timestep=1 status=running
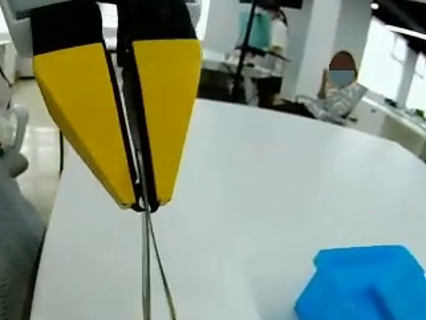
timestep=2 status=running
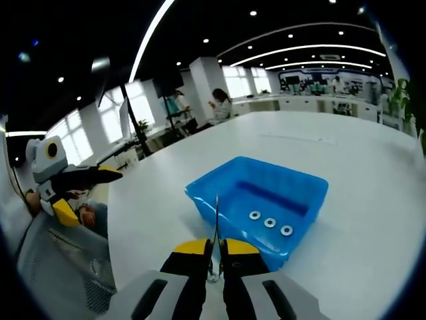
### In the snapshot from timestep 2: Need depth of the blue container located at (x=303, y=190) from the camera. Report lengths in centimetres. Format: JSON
{"answer_cm": 16.1}

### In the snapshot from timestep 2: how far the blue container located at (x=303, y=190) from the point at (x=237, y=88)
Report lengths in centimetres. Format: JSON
{"answer_cm": 579.5}

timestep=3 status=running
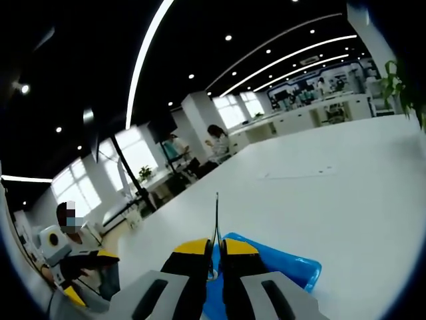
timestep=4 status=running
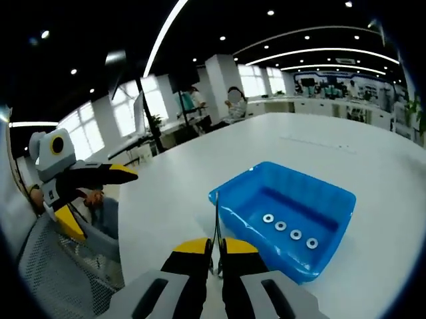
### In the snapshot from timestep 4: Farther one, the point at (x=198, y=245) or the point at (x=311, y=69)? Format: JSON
{"answer": "point at (x=311, y=69)"}

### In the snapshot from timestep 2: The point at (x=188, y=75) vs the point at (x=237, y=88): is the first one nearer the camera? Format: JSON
{"answer": true}

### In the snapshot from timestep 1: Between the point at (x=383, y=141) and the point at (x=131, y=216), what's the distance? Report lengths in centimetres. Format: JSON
{"answer_cm": 101.9}

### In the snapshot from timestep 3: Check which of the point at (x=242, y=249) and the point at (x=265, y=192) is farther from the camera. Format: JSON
{"answer": "point at (x=265, y=192)"}

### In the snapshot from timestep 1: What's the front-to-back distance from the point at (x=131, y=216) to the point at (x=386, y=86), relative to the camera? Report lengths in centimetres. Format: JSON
{"answer_cm": 453.1}

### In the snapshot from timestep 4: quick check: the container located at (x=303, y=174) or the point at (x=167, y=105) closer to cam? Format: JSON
{"answer": "container located at (x=303, y=174)"}

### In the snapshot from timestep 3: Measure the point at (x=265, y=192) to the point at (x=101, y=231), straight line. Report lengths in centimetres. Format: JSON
{"answer_cm": 473.6}

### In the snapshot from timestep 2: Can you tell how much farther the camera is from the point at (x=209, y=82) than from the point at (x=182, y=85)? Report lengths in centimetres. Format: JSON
{"answer_cm": 186.3}

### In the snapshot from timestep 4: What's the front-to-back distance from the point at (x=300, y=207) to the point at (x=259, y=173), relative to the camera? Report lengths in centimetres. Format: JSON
{"answer_cm": 4.9}

